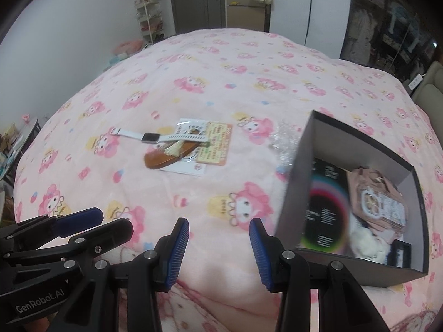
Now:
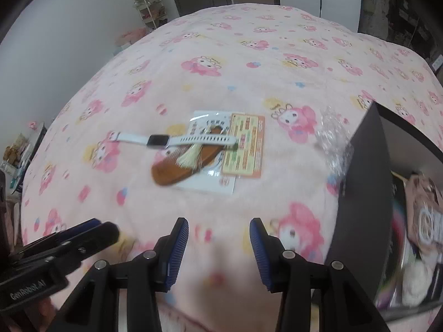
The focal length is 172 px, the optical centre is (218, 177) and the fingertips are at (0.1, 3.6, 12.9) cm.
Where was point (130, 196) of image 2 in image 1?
[125, 175]
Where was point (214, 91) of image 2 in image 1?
[197, 104]
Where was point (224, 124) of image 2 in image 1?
[201, 128]
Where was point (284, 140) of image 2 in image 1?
[245, 141]
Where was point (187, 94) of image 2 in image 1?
[175, 105]
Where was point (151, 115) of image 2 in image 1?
[147, 119]
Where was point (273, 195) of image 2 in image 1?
[232, 177]
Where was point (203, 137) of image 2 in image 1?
[185, 136]
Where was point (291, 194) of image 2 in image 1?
[246, 177]
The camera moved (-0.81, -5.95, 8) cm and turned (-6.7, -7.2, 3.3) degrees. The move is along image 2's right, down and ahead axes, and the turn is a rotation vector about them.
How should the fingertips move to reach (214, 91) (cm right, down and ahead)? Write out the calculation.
Match in image 1: (197, 104)
Lens distortion: too large to triangulate
Estimated depth: about 28.7 cm
Right of the camera: about -0.7 cm
Down from the camera: about -15.8 cm
From the fingertips = (right, down, depth) - fingertips = (-0.7, -15.8, 28.7) - (0.1, 3.6, 12.9) = (-0.8, -19.4, 15.8) cm
Would closing now pinch that exact spot? no
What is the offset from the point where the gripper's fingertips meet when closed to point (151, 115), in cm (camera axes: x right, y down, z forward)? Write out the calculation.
Match in image 1: (147, 119)
Lens distortion: too large to triangulate
Estimated depth: about 29.3 cm
Right of the camera: about -12.6 cm
Down from the camera: about -11.7 cm
From the fingertips = (right, down, depth) - fingertips = (-12.6, -11.7, 29.3) - (0.1, 3.6, 12.9) = (-12.7, -15.3, 16.4) cm
Would closing now pinch that exact spot? no
